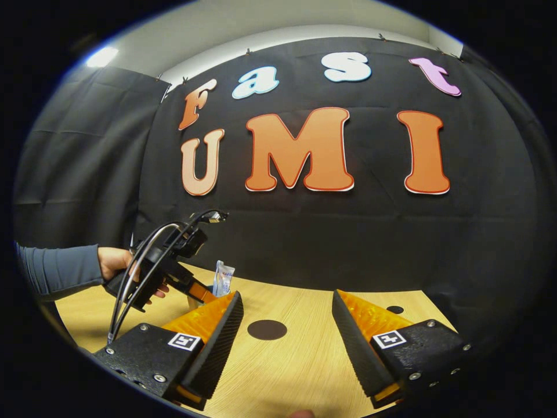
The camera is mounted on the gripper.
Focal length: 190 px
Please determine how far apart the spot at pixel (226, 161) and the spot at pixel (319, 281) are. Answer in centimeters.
It's about 60.1 centimeters.
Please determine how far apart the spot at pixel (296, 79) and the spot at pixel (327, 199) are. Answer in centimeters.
It's about 54.6 centimeters.
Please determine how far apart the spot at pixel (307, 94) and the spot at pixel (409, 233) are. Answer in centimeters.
It's about 61.8 centimeters.
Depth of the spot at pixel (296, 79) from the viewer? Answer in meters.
0.550 meters from the camera.
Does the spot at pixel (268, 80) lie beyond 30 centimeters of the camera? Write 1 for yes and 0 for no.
1
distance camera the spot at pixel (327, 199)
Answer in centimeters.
Close to 53.4 centimeters.
